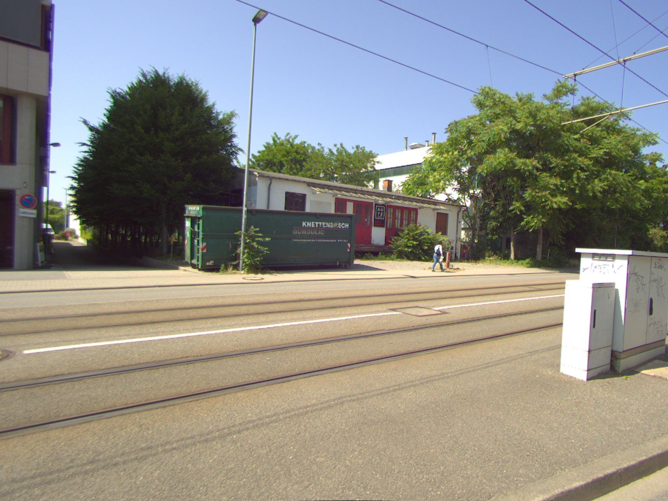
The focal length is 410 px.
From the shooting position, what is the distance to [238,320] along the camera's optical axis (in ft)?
21.1

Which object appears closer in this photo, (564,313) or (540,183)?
(564,313)

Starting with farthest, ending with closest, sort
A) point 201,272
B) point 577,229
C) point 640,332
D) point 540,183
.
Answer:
point 577,229, point 540,183, point 201,272, point 640,332

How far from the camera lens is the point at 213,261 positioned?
15951mm

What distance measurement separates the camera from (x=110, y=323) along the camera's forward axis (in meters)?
6.10

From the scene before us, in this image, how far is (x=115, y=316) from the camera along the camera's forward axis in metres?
6.61

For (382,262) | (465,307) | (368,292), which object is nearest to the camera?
(465,307)

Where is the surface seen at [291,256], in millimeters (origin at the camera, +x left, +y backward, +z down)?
(1809, -17747, 227)

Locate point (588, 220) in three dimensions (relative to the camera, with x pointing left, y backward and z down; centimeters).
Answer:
(-2001, -3162, -230)

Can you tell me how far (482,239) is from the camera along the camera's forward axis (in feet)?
115

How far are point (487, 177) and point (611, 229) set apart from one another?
12.5 meters

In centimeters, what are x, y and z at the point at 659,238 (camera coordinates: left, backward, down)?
(-3422, -4180, -123)

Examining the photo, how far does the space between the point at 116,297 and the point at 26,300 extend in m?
1.62

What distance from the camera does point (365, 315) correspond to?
23.6 feet

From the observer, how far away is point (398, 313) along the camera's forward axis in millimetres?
7567

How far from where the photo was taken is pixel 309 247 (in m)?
18.1

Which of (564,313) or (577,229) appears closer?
(564,313)

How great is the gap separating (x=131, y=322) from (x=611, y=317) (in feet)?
21.1

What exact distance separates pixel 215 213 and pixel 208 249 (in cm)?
133

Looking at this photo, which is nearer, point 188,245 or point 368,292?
point 368,292

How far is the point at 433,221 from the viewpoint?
3072 centimetres

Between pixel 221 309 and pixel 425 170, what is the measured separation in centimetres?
2869

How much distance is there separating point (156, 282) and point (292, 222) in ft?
22.6
